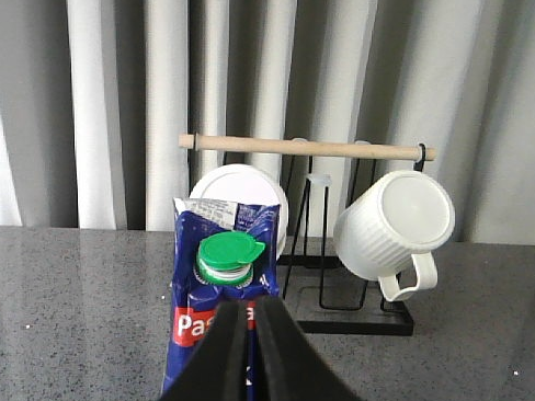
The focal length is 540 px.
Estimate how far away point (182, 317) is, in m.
0.262
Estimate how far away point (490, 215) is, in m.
0.739
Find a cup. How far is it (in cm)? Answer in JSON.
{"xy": [389, 231], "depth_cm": 44.6}
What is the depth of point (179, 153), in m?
0.630
